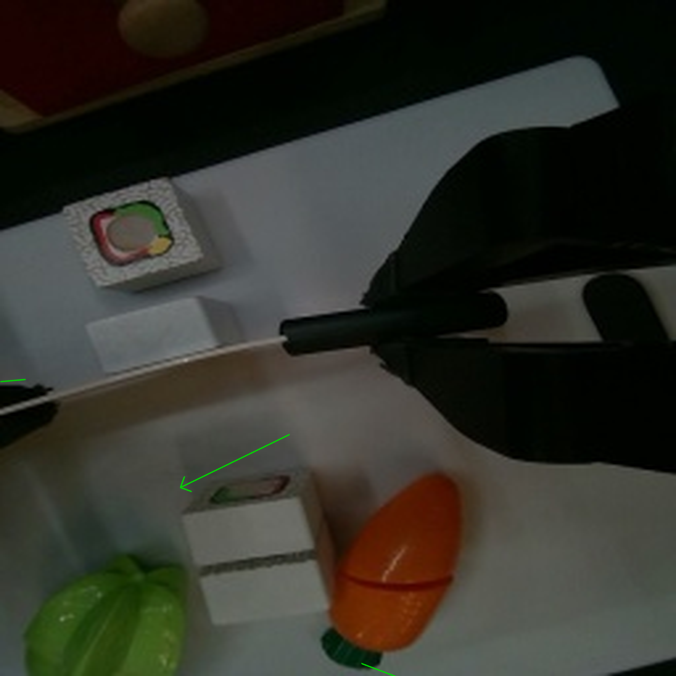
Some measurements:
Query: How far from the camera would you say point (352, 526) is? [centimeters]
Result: 22.8
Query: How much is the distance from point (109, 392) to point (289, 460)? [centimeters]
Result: 8.5
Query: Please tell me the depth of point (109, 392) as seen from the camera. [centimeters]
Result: 23.4
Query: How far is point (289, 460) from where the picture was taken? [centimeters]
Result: 22.9
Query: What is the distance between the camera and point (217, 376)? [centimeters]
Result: 23.0
